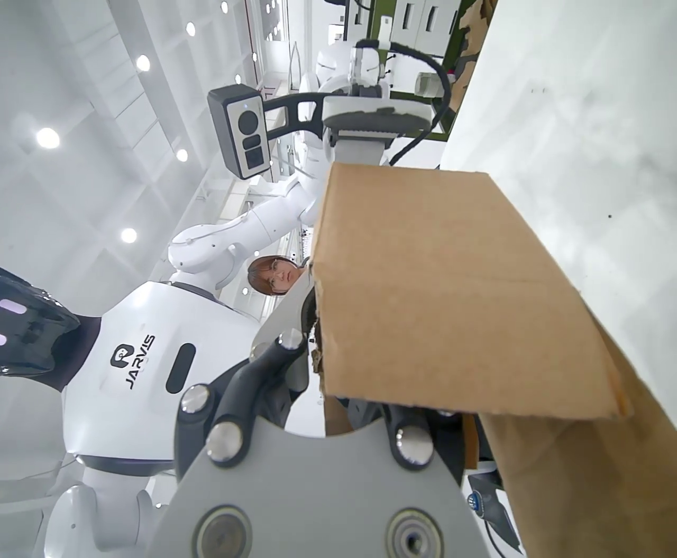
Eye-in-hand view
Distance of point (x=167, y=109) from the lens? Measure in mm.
4071
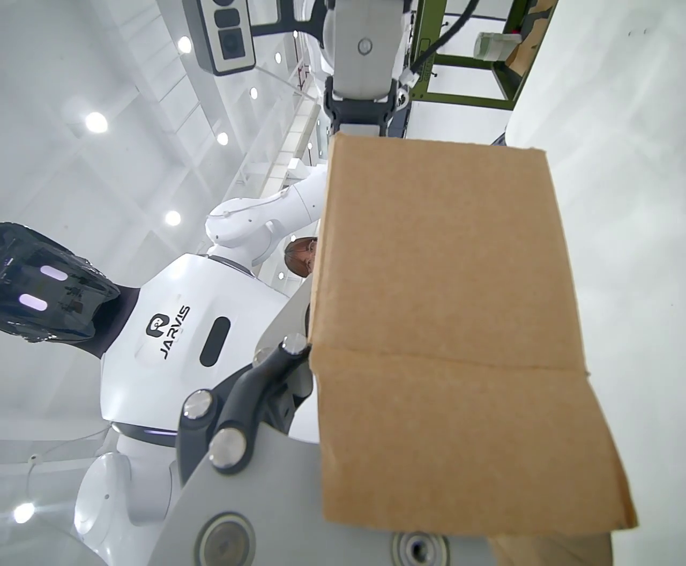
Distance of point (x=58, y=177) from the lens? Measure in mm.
2908
